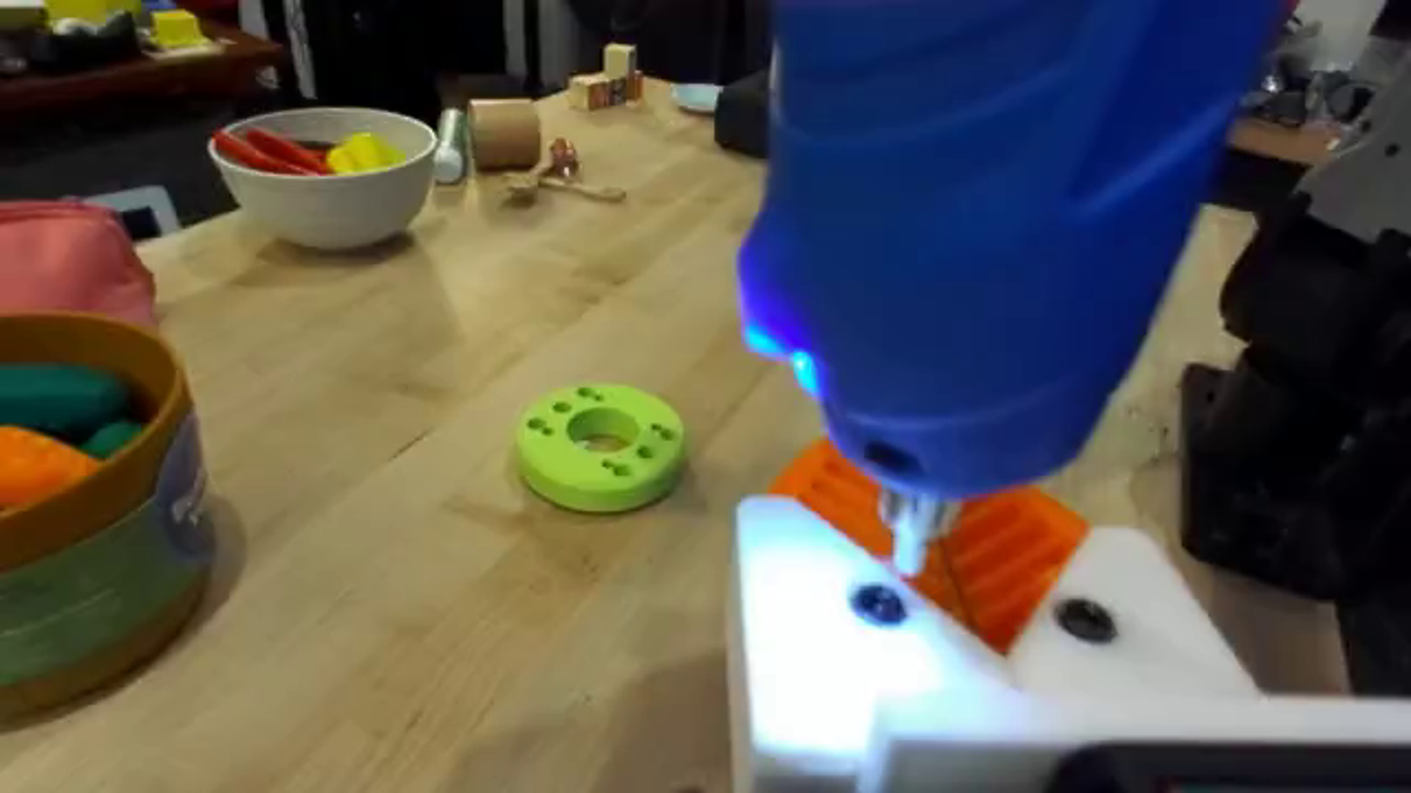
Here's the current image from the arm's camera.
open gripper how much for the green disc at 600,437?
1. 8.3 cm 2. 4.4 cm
1
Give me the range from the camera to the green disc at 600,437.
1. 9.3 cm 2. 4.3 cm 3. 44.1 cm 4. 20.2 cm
3
